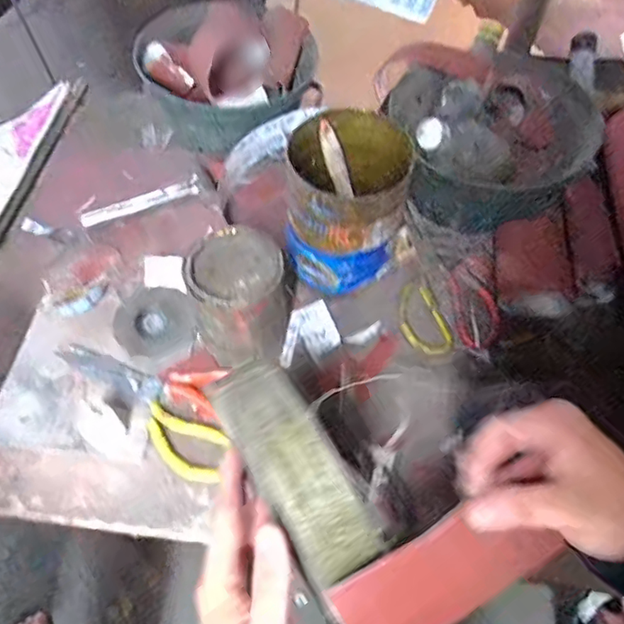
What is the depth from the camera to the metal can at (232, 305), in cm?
58.0
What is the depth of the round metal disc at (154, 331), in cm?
62.5
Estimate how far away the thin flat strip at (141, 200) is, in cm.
70.7
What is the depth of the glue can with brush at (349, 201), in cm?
61.3
